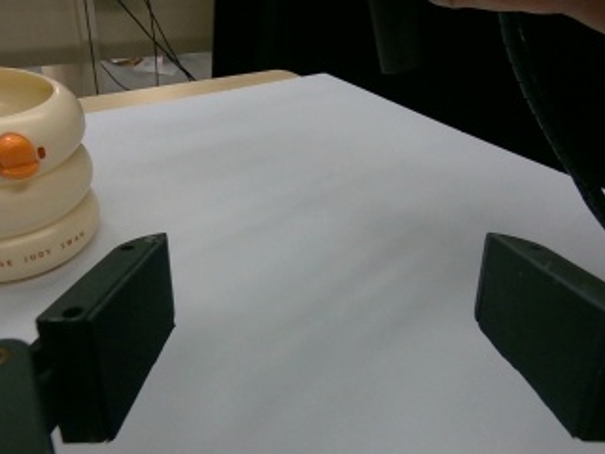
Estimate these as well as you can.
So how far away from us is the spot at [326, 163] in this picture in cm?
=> 42.5
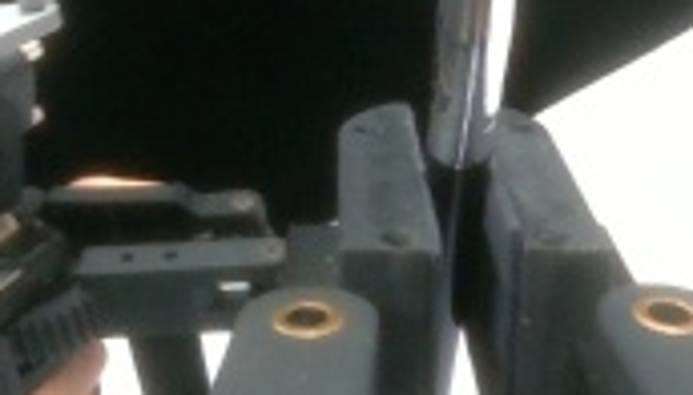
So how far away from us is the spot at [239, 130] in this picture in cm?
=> 116.7
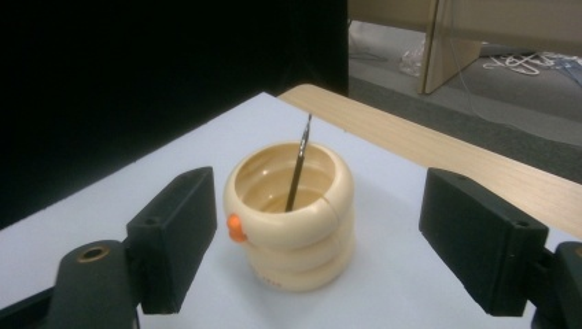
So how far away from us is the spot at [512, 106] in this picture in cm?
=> 163.9
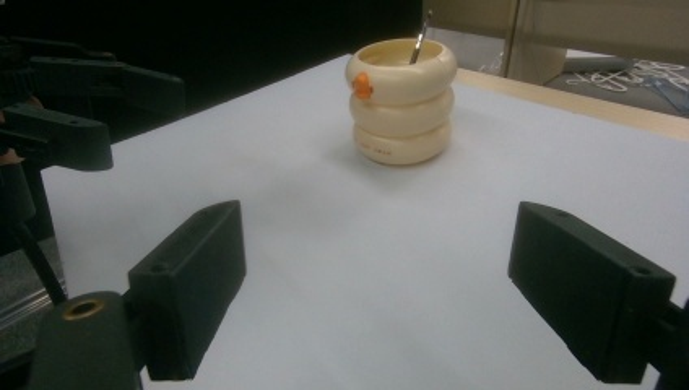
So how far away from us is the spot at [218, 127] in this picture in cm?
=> 47.5
